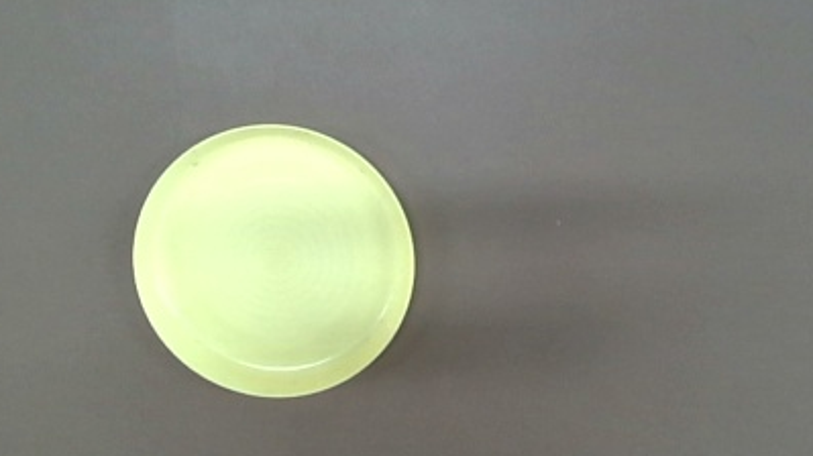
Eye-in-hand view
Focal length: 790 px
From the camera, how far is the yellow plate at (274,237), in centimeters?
53.1 cm
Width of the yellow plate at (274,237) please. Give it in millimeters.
186 mm
